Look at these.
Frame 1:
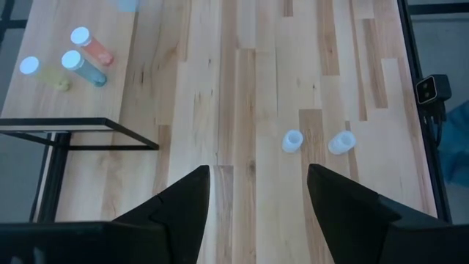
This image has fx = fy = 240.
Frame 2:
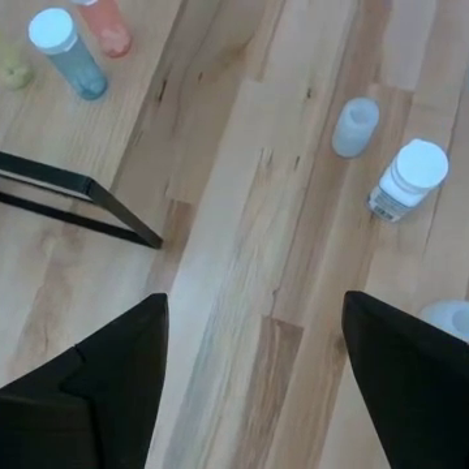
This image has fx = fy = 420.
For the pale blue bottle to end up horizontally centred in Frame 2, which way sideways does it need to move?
right
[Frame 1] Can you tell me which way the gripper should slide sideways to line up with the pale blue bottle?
left
